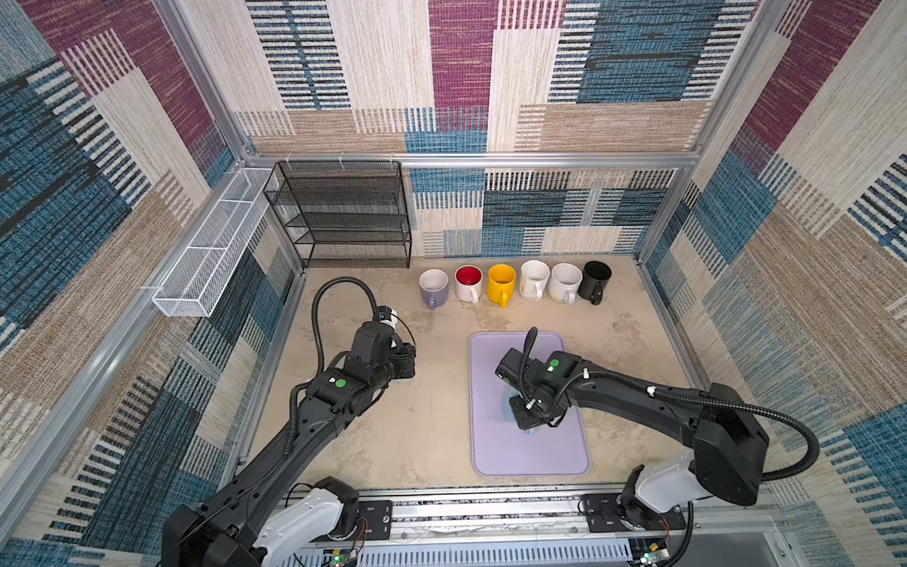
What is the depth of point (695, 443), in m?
0.431
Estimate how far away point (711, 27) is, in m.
0.759
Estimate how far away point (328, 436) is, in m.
0.515
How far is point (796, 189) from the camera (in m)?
0.693
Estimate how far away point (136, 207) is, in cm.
64.1
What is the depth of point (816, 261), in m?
0.657
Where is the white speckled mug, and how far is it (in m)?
(566, 278), 1.111 m
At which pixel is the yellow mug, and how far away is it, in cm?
(502, 276), 109.2 cm
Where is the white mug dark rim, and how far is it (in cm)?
(468, 278), 110.9 cm
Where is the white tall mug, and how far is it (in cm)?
(535, 272), 107.8 cm
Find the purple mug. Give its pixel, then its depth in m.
(433, 282), 1.097 m
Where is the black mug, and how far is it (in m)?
(596, 273), 1.070 m
